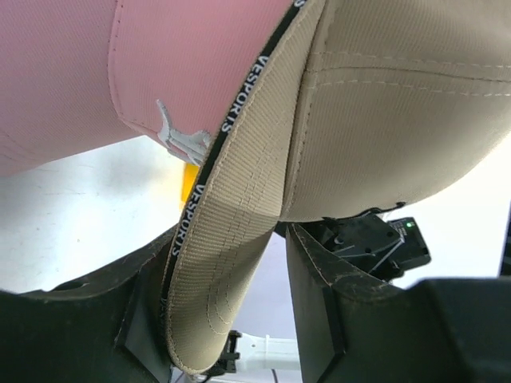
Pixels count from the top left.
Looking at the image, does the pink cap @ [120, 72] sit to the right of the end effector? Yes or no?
No
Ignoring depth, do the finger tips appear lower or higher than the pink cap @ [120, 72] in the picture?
Lower
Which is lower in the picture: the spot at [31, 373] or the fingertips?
The spot at [31, 373]
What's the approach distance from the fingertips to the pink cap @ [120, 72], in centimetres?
3.8 cm
